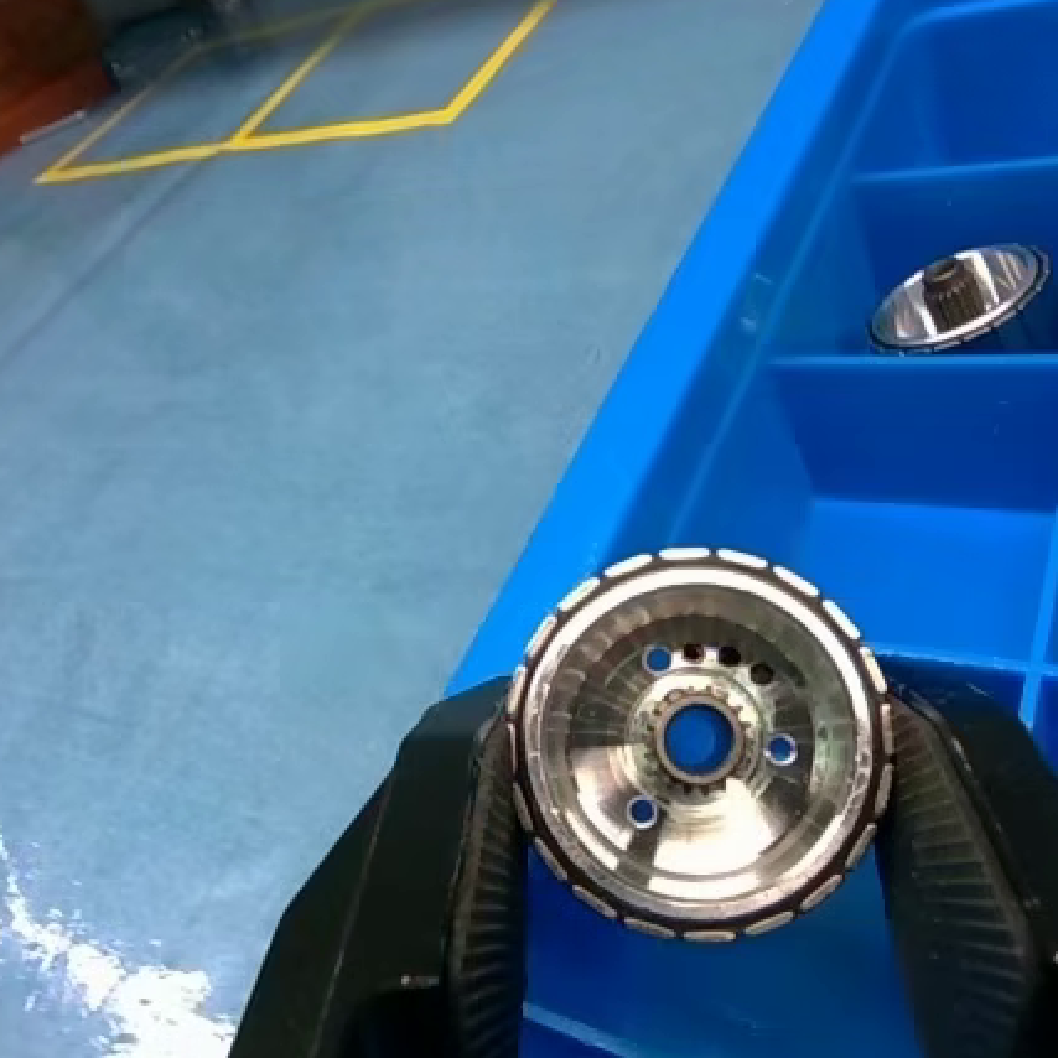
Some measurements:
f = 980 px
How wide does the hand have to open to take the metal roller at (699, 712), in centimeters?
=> 3.4 cm
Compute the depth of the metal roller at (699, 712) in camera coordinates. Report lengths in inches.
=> 3.8 in
